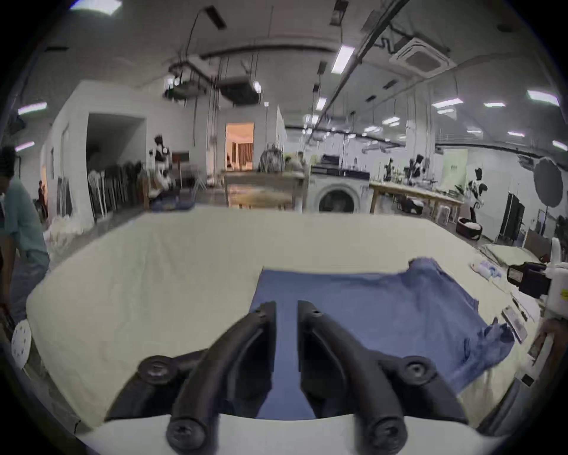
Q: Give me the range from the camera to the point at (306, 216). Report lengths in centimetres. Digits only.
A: 91.6
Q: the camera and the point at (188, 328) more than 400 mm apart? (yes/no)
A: no
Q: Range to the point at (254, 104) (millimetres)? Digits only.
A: 5175
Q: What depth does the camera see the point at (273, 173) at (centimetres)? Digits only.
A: 162.7
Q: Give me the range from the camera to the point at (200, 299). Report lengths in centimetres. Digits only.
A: 32.3
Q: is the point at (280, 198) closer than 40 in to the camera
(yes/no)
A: no
